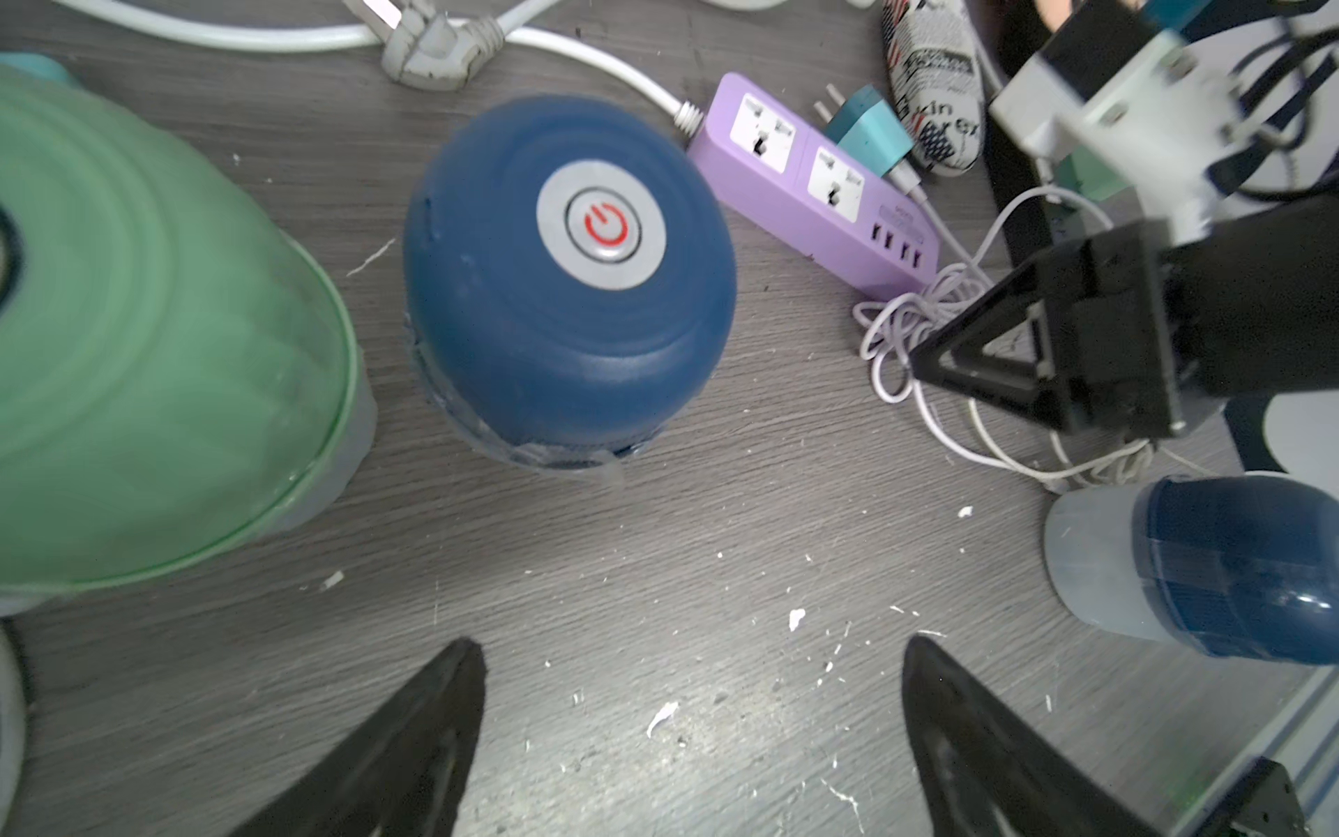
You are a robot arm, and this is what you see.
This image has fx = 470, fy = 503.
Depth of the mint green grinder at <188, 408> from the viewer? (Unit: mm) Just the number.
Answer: 82
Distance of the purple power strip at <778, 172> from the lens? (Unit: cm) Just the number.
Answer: 24.3
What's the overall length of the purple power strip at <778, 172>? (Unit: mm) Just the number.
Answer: 152
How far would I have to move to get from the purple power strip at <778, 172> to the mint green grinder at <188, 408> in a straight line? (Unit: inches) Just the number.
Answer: 9.4
